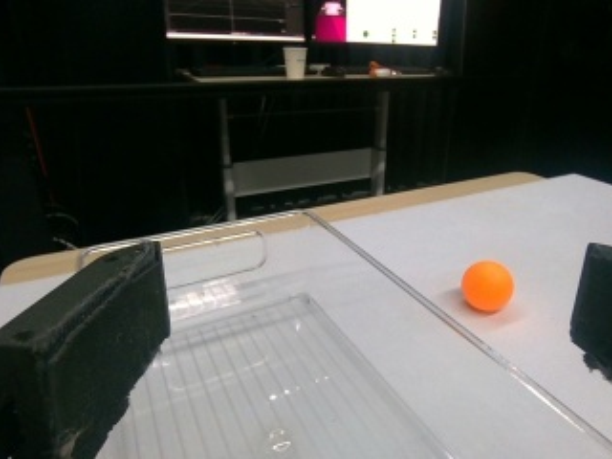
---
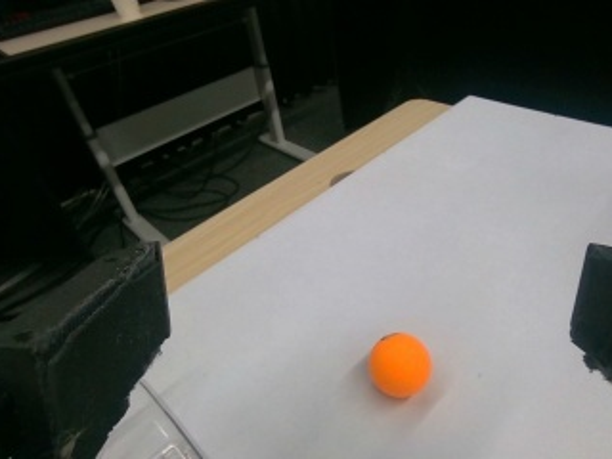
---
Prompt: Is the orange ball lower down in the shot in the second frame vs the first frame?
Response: yes

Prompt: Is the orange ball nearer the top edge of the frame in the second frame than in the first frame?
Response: no

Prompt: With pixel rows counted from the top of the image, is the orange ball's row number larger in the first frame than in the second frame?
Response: no

